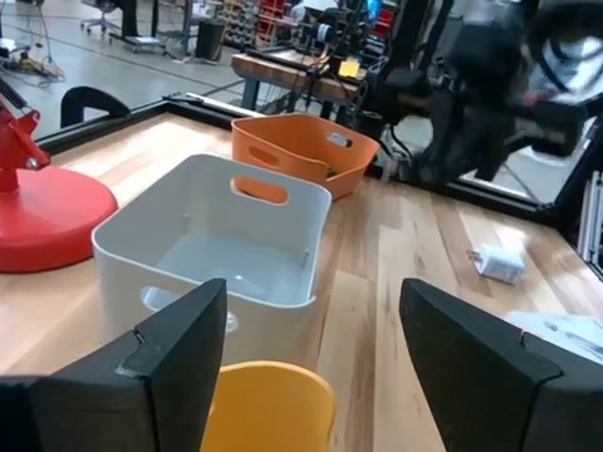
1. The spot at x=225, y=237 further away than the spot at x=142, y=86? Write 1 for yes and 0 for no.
0
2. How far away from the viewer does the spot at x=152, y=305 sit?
Maybe 9.4 in.
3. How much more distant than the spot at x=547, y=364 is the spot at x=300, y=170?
Roughly 16.1 in.
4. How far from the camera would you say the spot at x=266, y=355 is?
The camera is 9.8 in from the spot at x=266, y=355.
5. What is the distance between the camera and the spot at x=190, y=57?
179.9 in.
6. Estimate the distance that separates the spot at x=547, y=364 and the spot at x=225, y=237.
Best guess: 14.5 in.
